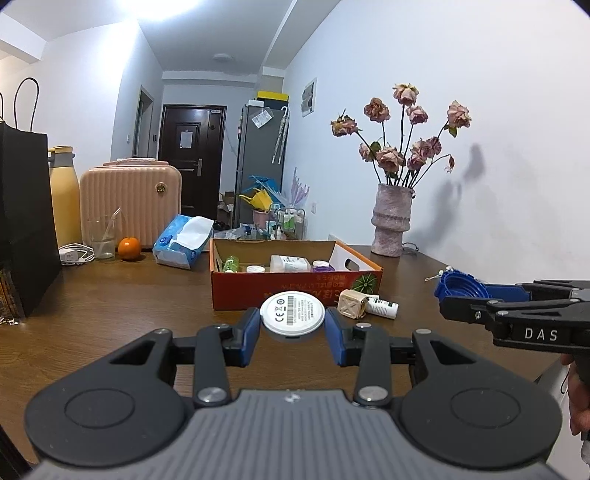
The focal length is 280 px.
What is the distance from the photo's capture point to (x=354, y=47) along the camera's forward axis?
148.5 centimetres

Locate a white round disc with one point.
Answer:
[292,313]

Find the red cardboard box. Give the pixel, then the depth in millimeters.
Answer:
(252, 290), 457 millimeters

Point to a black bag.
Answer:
(22, 222)

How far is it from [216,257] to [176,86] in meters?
4.92

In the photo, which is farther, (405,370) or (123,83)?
(123,83)

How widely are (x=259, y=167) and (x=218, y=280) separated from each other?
298.9cm

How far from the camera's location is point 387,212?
861 millimetres

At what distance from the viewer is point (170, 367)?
8.0cm

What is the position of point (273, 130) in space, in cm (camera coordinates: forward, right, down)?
(314.9, -24.3, -140.4)

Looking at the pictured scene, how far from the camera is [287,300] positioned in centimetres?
15.6

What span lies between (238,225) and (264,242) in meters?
2.90

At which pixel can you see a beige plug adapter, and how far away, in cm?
(352, 303), 46.4 cm

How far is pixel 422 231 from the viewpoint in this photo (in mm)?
1018

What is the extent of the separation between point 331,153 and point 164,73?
3.85 metres

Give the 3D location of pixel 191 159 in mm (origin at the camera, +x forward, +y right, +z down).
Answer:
(4539, -1841, -1560)

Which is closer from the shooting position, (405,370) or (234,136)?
(405,370)

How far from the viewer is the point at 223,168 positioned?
15.585ft

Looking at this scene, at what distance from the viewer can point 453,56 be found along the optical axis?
728mm

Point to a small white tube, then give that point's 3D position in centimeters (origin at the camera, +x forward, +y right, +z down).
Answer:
(384, 307), at (47.5, 16.4, 11.0)

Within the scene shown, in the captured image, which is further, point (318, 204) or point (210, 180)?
point (210, 180)

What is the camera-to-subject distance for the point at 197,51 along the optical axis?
308.5cm
